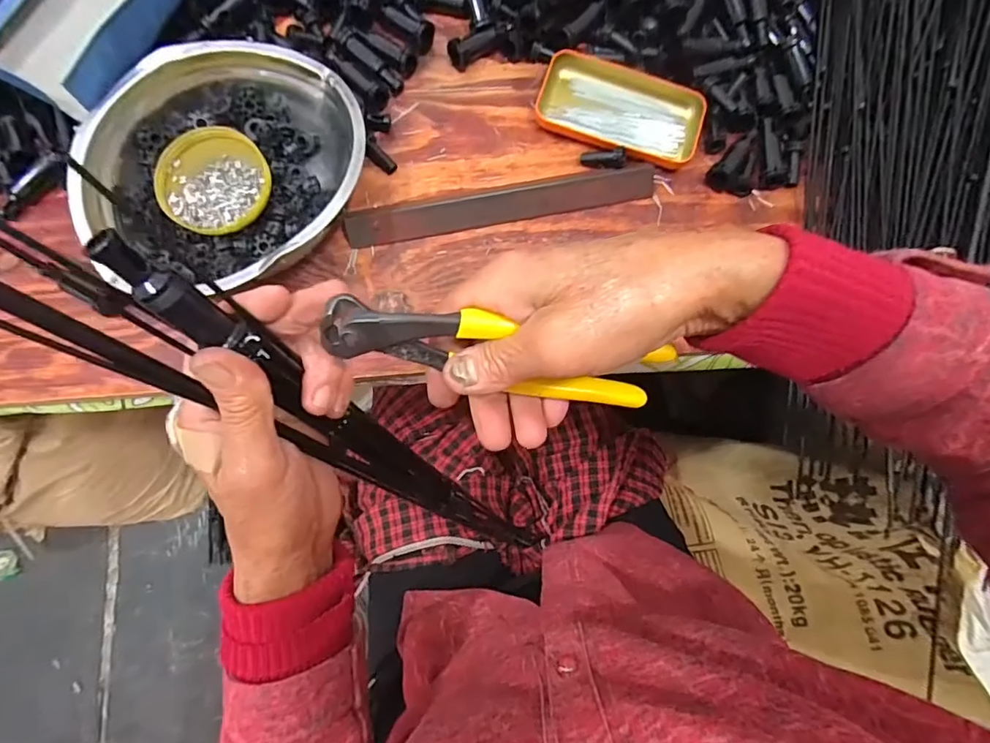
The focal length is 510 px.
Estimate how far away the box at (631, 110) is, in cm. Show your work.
Edges: (541, 84), (700, 134)
Physical span: about 14.8 cm
Span in pixels = sqrt((700 - 541)^2 + (134 - 84)^2) = 167 px
Depth = focal length * physical span / span in pixels = 510 * 14.8 / 167 = 45.2 cm
